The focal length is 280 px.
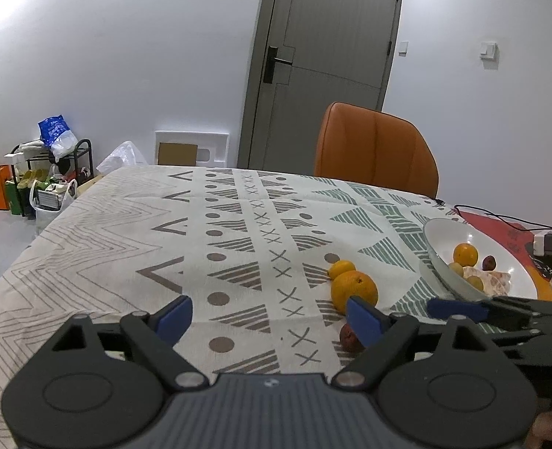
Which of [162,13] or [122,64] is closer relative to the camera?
[162,13]

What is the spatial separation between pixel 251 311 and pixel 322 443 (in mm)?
187

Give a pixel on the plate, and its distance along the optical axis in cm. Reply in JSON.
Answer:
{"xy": [439, 231], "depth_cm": 35.7}

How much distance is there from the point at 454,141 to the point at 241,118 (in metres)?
1.194

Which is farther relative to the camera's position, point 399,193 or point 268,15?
point 268,15

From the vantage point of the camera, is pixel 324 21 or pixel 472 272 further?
pixel 324 21

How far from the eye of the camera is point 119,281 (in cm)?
20.9

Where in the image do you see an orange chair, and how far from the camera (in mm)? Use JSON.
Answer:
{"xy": [376, 154], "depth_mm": 823}

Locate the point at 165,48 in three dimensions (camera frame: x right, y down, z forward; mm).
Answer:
(-644, -1042, 1273)

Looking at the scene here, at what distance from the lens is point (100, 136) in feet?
4.739

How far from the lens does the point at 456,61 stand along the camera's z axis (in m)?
0.934

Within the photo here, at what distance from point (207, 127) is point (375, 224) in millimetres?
1431

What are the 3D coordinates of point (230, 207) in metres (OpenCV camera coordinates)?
(-0.061, -0.023, 0.367)

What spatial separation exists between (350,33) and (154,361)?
1872 millimetres

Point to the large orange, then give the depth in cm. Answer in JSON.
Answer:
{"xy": [354, 285], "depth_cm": 22.2}

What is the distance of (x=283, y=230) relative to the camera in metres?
0.326

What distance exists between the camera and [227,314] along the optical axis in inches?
8.37

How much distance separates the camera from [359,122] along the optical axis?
765 millimetres

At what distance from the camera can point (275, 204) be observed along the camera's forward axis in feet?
1.290

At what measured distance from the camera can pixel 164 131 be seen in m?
1.499
